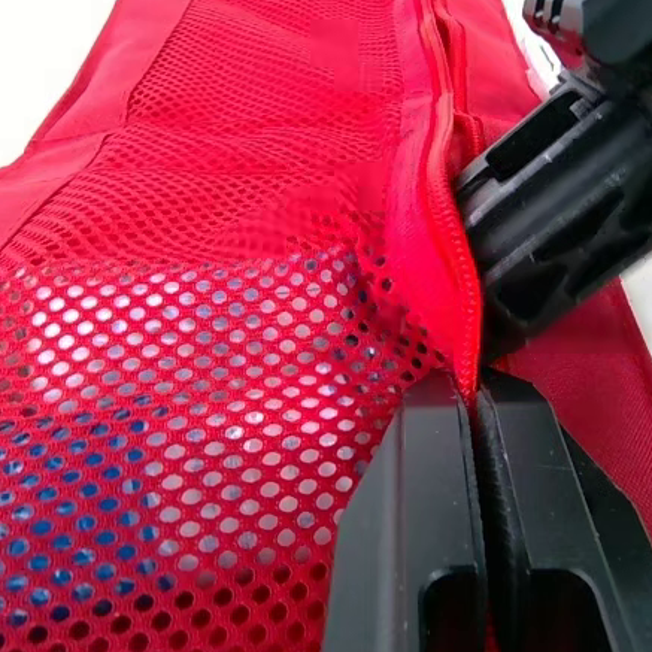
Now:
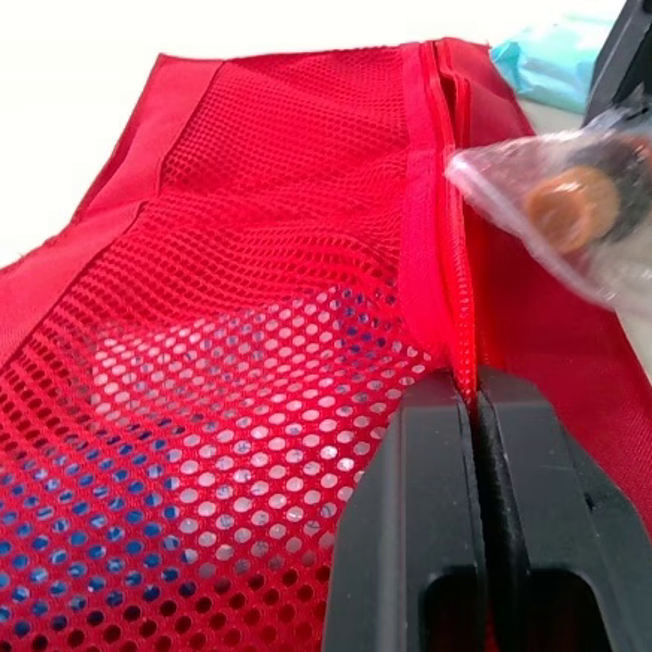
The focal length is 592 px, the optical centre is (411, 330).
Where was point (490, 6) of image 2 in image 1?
out of view
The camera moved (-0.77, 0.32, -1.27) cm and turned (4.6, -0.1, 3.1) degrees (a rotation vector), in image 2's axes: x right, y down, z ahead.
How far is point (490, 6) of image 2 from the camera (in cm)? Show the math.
In image 1: out of view, so can't triangulate
Estimated depth ≈ 36.7 cm
